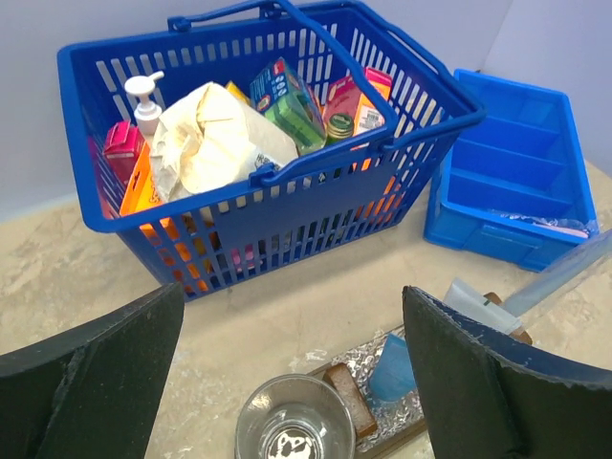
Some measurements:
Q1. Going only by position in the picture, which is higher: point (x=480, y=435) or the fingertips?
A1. the fingertips

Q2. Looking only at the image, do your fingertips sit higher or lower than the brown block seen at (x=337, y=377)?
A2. higher

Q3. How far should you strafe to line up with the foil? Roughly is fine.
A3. right 78 millimeters

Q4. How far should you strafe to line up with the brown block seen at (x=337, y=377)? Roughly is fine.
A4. right 29 millimeters

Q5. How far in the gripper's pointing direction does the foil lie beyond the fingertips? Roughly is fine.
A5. 9 millimeters

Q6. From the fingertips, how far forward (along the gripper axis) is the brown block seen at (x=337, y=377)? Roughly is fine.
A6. 36 millimeters

